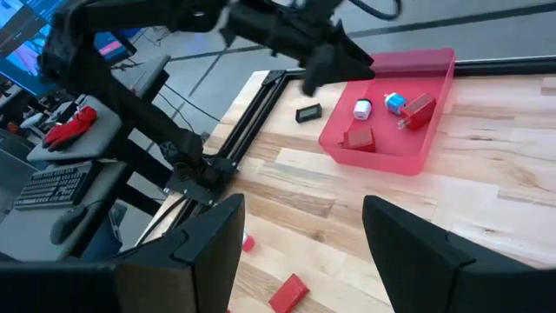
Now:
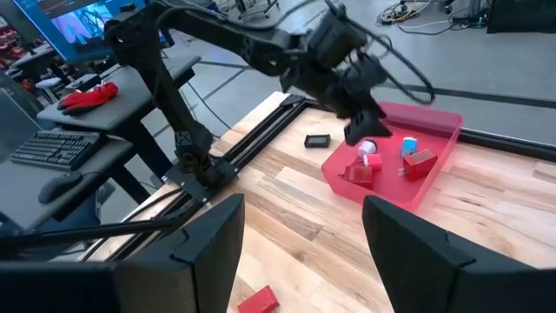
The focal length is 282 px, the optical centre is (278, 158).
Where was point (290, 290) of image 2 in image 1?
[317, 273]
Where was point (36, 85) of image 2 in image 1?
[21, 126]
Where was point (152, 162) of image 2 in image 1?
[152, 175]
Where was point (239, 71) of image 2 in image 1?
[216, 58]
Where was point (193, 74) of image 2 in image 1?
[167, 75]
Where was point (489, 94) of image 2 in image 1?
[475, 15]
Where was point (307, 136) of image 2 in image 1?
[298, 111]
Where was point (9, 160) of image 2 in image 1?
[14, 209]
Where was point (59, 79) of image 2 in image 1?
[41, 114]
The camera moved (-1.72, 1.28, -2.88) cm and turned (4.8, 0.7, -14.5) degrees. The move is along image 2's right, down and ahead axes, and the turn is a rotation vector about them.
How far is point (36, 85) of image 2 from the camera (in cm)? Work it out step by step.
Match in image 1: (21, 126)
Lens distortion: small
With the camera's turn undone = (21, 126) rotated by (-4.8, -0.7, 14.5) degrees = (32, 86)
Disparity in x = 32 - 36 = -4 px, too small to triangulate
Depth ≈ 302.0 cm
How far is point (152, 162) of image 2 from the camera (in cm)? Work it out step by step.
Match in image 1: (152, 175)
Lens distortion: small
With the camera's turn undone = (152, 175) rotated by (-4.8, -0.7, 14.5) degrees = (144, 166)
Disparity in x = 144 - 152 = -8 px, too small to triangulate
Depth ≈ 104.6 cm
